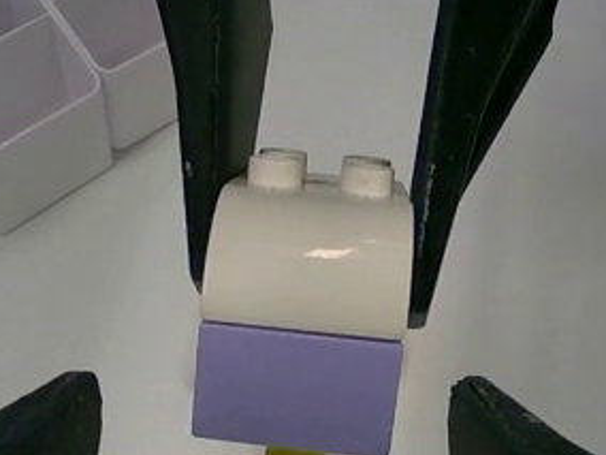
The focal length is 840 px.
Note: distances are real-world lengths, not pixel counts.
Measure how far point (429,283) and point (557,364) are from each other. 35.7 cm.
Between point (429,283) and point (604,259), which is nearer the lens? Point (429,283).
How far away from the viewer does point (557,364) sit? 47.6 cm.
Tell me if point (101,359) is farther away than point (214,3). Yes.
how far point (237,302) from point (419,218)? 3.7 cm.
